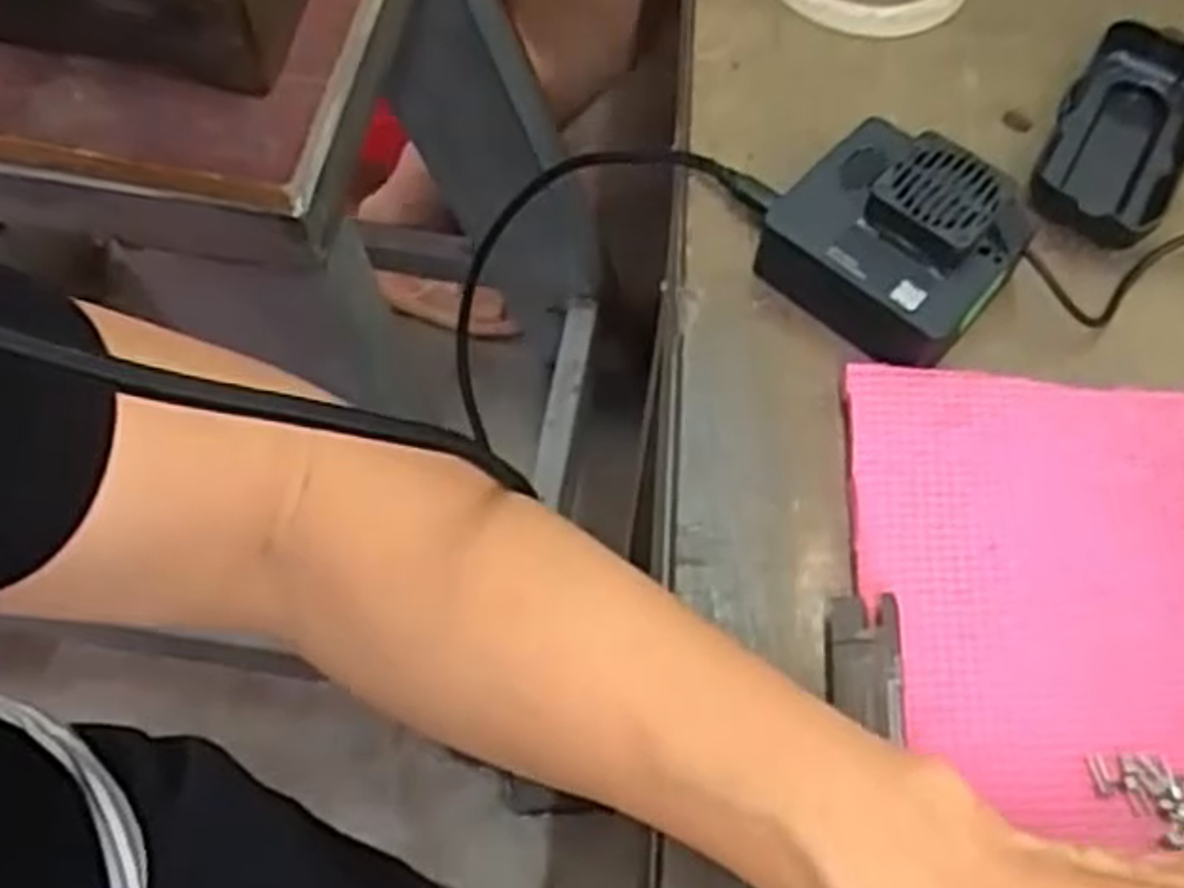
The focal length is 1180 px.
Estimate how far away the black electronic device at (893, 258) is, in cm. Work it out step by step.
Edges: (802, 174), (985, 307)
Physical size ≈ 8.2 cm
Size in the image = √((985 − 802)² + (307 − 174)²) = 226 px
Depth = focal length × physical size / size in the image = 1180 × 8.2 / 226 = 42.8 cm
